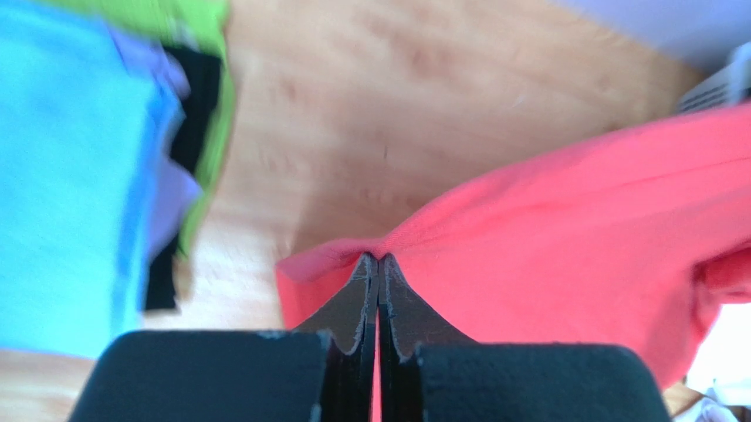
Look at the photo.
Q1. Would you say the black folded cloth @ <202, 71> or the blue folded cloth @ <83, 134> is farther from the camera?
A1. The black folded cloth.

